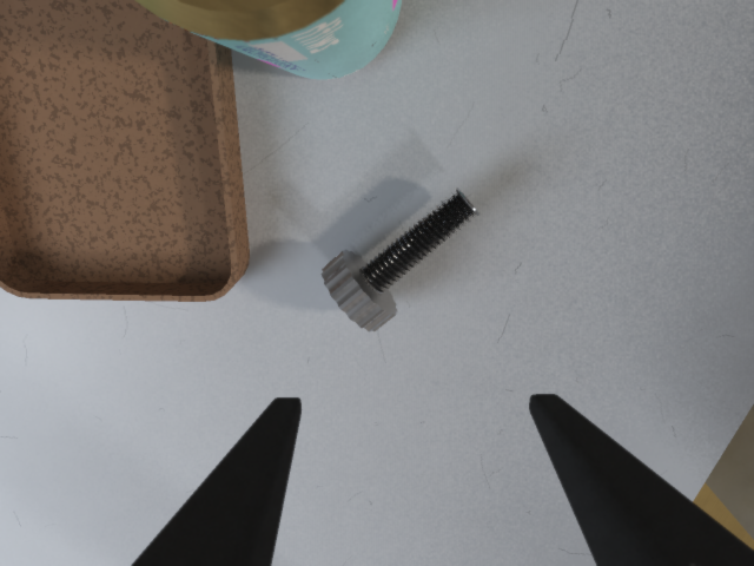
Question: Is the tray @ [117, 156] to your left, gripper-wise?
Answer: Yes

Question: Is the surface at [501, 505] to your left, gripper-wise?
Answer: No

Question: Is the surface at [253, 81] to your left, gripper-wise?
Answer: Yes

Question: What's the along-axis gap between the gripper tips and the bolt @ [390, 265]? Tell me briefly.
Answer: Estimated 9.2 cm.

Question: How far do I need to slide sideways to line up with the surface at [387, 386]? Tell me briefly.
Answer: Roughly 0.4 cm to the left.

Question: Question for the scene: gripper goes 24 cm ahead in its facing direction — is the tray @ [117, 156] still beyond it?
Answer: No

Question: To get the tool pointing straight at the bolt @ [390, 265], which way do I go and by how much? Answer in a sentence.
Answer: Shift it 0.3 cm to the left and 0.7 cm up.

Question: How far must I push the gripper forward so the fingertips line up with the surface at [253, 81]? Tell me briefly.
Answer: Roughly 11.9 cm.

